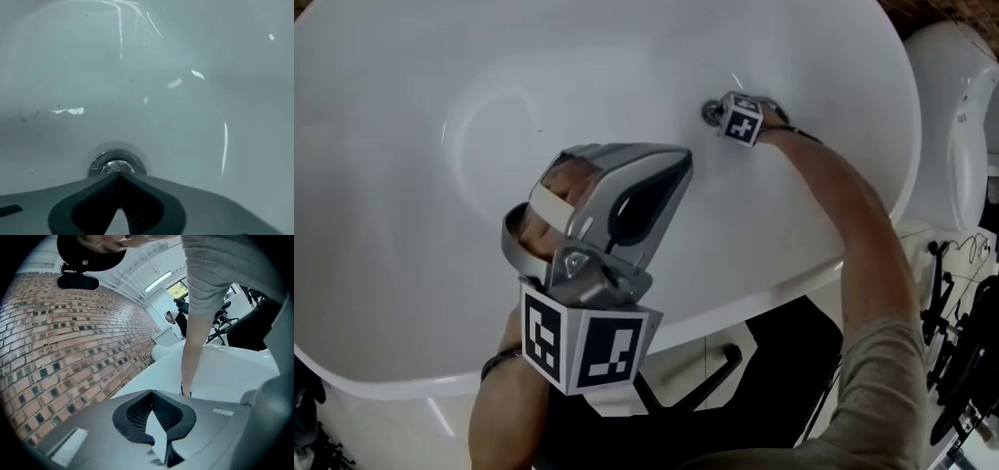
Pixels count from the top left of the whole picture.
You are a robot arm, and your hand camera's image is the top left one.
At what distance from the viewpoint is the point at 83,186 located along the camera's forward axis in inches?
2.62

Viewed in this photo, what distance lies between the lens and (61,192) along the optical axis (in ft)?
0.170

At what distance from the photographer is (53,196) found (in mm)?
45

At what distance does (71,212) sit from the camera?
4.2 centimetres

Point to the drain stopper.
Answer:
[114, 166]
